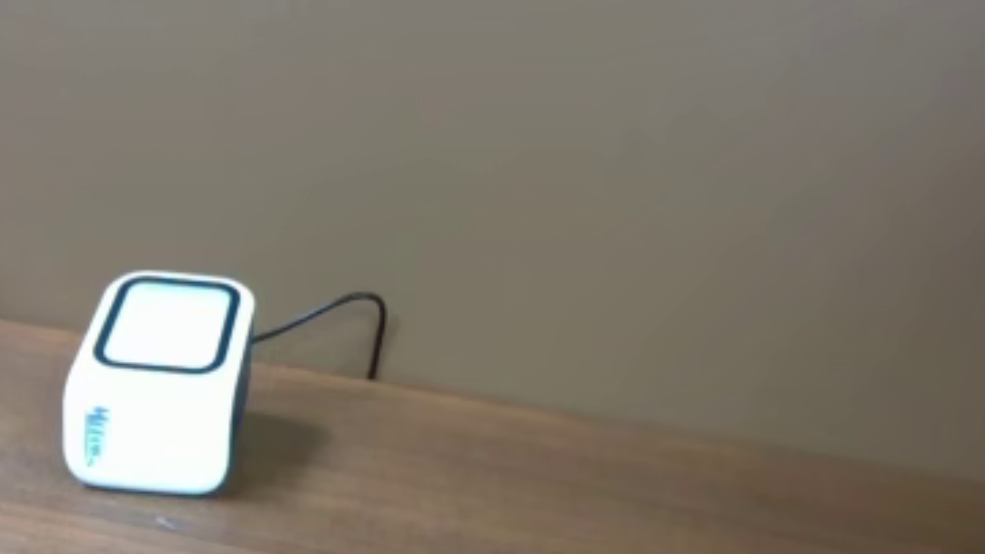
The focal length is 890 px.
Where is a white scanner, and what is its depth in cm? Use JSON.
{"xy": [159, 369], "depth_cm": 47.6}
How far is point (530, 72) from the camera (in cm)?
54.2
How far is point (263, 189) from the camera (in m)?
0.605
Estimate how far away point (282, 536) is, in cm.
45.6
